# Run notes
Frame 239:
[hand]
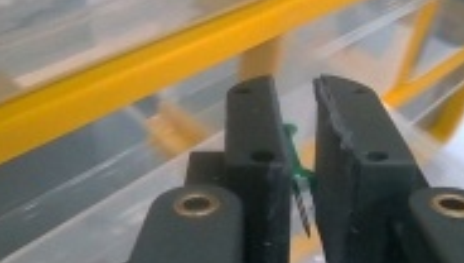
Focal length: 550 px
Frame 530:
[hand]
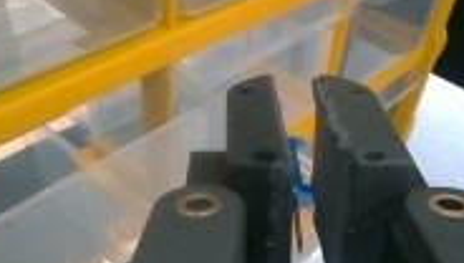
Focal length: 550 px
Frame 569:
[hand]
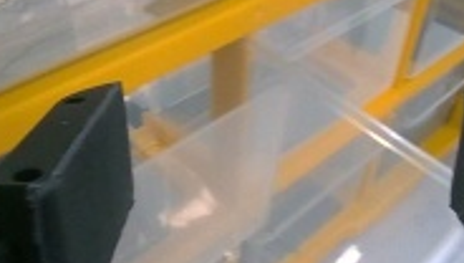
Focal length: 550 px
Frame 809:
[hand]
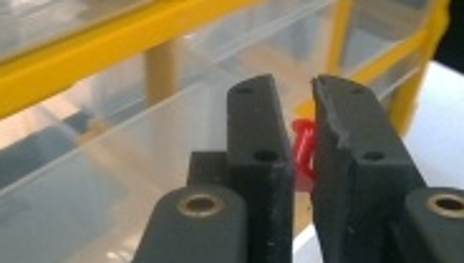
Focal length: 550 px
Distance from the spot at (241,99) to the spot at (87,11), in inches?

Around 3 inches.

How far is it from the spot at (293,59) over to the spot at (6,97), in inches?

Around 6 inches.

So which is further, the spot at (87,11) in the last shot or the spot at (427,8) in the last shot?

The spot at (427,8) in the last shot.

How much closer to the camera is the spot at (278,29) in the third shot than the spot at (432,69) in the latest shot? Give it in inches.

16 inches.

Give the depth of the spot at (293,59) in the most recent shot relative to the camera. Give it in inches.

Around 11 inches.

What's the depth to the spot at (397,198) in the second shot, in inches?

Around 3 inches.

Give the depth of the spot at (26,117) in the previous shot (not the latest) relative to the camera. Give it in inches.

Around 5 inches.

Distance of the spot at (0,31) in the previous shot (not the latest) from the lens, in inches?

Around 5 inches.

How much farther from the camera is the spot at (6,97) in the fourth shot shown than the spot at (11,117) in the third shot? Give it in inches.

1 inch.

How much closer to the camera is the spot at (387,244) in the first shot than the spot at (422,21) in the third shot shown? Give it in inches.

7 inches.

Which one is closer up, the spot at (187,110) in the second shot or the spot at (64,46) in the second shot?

The spot at (64,46) in the second shot.

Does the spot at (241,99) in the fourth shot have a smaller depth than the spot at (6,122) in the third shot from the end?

Yes.

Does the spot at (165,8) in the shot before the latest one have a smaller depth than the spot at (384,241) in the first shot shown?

No.

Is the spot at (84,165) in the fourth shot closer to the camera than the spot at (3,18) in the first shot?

No.

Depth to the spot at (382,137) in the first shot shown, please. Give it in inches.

Around 4 inches.

